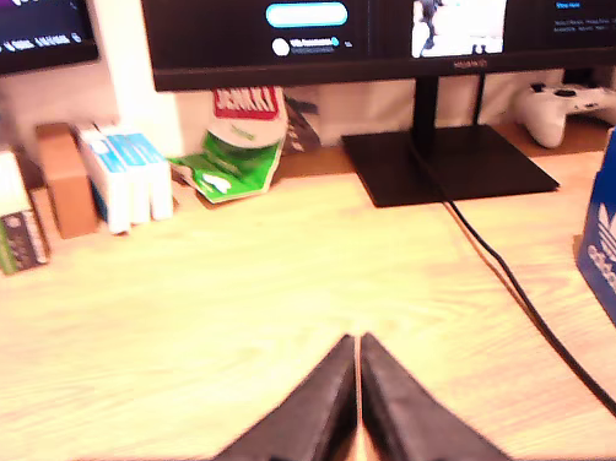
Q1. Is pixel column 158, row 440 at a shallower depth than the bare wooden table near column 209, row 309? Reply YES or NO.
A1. YES.

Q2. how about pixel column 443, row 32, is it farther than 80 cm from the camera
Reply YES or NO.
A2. NO.

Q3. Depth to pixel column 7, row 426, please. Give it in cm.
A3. About 30 cm.

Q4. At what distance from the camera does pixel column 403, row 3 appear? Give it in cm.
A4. About 47 cm.

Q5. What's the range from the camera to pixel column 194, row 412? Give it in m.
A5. About 0.30 m.

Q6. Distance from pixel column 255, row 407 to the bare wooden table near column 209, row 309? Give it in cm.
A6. About 10 cm.

